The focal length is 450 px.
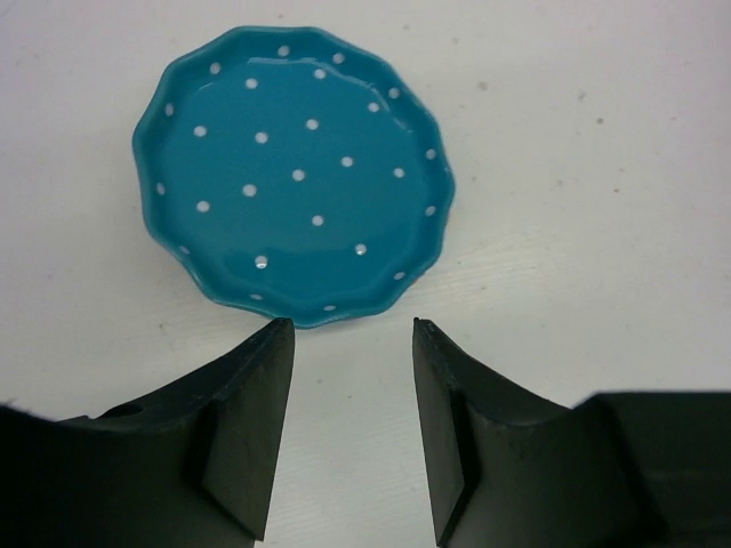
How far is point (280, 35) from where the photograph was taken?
281 mm

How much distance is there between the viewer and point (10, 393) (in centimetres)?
30.8

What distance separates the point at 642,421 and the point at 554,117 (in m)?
0.401

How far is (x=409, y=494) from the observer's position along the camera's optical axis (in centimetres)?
32.6

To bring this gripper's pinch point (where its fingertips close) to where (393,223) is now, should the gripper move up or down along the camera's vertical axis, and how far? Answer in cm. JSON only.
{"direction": "up", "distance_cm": 5.4}

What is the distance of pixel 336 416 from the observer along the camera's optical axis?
328mm

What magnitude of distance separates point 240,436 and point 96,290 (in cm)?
28.8

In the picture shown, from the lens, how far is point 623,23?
39.7cm

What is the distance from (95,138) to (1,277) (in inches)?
4.78

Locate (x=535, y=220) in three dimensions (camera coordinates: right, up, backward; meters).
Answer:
(0.136, 0.048, -0.364)

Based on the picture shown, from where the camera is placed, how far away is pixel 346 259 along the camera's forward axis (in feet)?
0.921

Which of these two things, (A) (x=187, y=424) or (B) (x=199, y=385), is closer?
(A) (x=187, y=424)

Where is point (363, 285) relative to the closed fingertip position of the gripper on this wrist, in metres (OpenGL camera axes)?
(0.003, 0.013, -0.129)

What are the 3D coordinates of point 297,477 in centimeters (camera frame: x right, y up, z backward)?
(-5.1, -14.2, -31.9)

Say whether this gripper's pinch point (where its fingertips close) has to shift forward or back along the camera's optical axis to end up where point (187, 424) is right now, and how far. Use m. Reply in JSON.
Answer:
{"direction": "back", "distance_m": 0.083}

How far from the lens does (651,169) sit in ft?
1.250

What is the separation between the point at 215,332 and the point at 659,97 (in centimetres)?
42.6

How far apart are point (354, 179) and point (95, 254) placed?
200mm

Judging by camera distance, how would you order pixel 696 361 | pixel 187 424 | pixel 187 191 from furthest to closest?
pixel 696 361 > pixel 187 191 > pixel 187 424

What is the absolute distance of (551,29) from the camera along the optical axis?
0.389m

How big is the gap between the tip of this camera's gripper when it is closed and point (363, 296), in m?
0.125

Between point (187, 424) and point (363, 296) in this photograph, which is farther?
point (363, 296)

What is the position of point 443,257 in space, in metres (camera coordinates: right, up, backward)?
(0.059, 0.018, -0.352)

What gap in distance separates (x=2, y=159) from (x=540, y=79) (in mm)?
432

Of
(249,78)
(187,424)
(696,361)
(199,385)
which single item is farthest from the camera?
(696,361)

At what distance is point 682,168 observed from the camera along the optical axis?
1.260ft

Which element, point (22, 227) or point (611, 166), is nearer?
point (22, 227)
